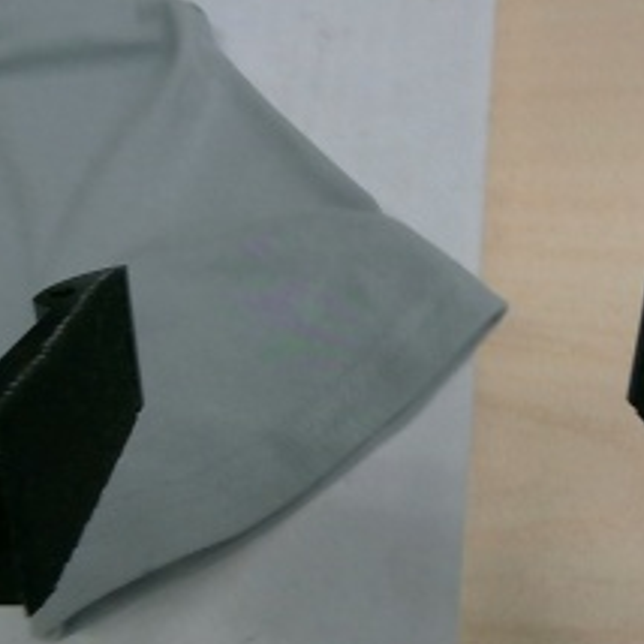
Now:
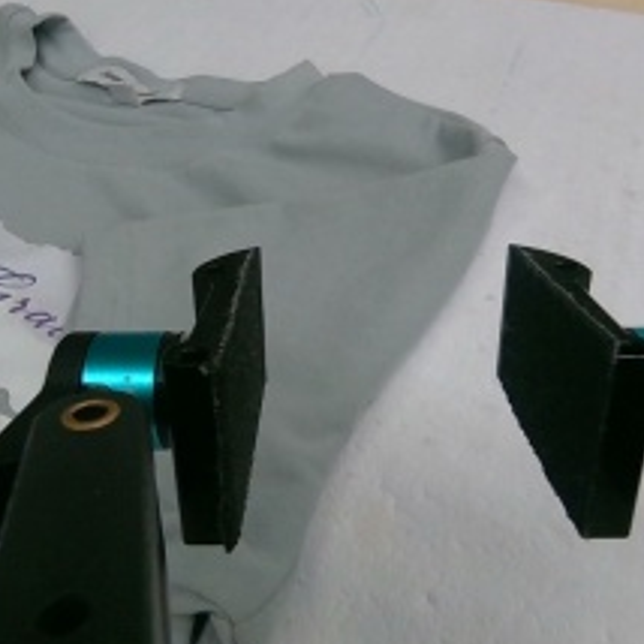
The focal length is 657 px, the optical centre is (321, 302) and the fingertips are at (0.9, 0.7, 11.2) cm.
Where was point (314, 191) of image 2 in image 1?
[16, 98]
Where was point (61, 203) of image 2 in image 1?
out of view
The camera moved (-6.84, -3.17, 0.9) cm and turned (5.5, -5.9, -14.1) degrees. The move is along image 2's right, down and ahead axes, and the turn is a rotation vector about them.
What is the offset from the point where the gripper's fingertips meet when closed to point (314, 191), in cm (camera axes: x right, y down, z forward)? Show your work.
Same point in image 1: (16, 98)
Lens distortion: small
Without the rotation = (16, 98) rotated by (-5.5, 5.9, 14.1) degrees = (148, 116)
Parallax in x = 148 - 314 = -166 px
Pixels from centre = 148 - 321 = -173 px
Depth = (focal length * move right - pixels from centre * move ahead) / parallax = (657 * (-6.84) - (-173) * 0.9) / (-166) = (-4493.88 - (-155.7)) / (-166) = -4338.18 / (-166) = 26.1 cm
Right of the camera = (x - centre x) * depth / focal length = (314 - 321) * 26.1 / 657 = -0.3 cm
Down from the camera = (y - centre y) * depth / focal length = (191 - 302) * 26.1 / 657 = -4.4 cm
From the fingertips = (right, down, depth) - fingertips = (-0.3, -4.4, 26.1) - (0.9, 0.7, 11.2) = (-1.2, -5.1, 14.9) cm
Between the fingers? no
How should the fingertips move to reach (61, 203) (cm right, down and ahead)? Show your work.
Same point in image 1: out of view, so can't triangulate
Depth by eye ≈ 26.7 cm
Right of the camera = (x - centre x) * depth / focal length = (61 - 321) * 26.7 / 657 = -10.6 cm
Down from the camera = (y - centre y) * depth / focal length = (203 - 302) * 26.7 / 657 = -4.0 cm
From the fingertips = (right, down, depth) - fingertips = (-10.6, -4.0, 26.7) - (0.9, 0.7, 11.2) = (-11.5, -4.7, 15.5) cm
Between the fingers? no
